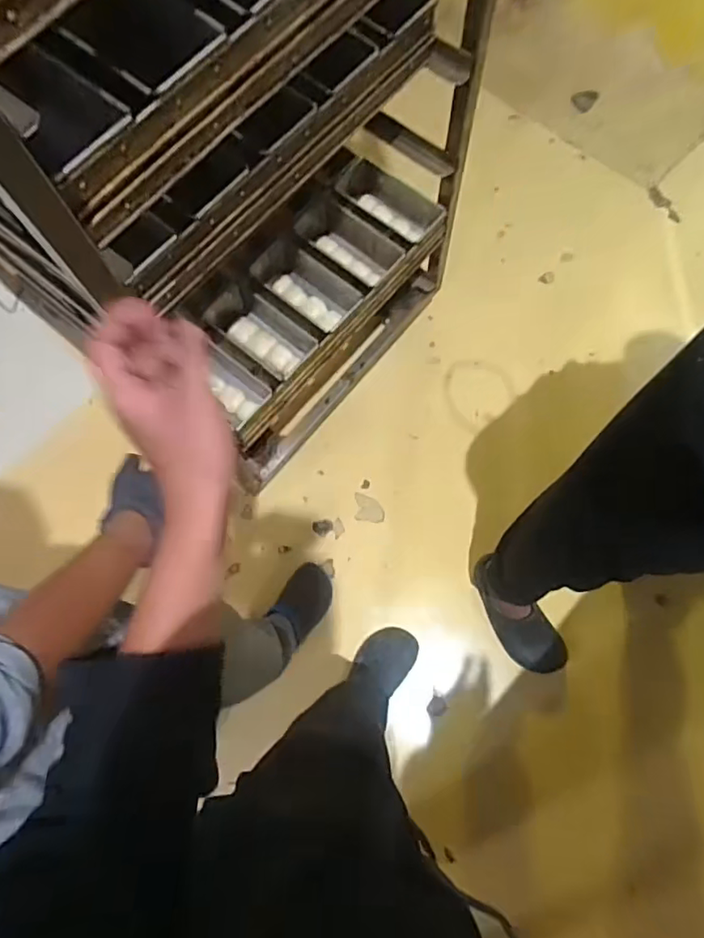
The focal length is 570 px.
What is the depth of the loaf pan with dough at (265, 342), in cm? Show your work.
Opposite edges: (239, 316), (301, 365)
Actual size ≈ 14.8 cm
Size in pixels = √((301 - 239)² + (365 - 316)²) = 79 px
Distance = focal length · actual size / size in pixels = 570 · 14.8 / 79 = 106.8 cm
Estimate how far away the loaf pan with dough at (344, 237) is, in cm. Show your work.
Opposite edges: (307, 209), (390, 269)
Actual size ≈ 20.3 cm
Size in pixels = √((390 - 307)² + (269 - 209)²) = 102 px
Distance = focal length · actual size / size in pixels = 570 · 20.3 / 102 = 113.4 cm
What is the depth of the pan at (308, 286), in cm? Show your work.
Opposite edges: (286, 269), (347, 316)
Actual size ≈ 14.7 cm
Size in pixels = √((347 - 286)² + (316 - 269)²) = 77 px
Distance = focal length · actual size / size in pixels = 570 · 14.7 / 77 = 108.8 cm
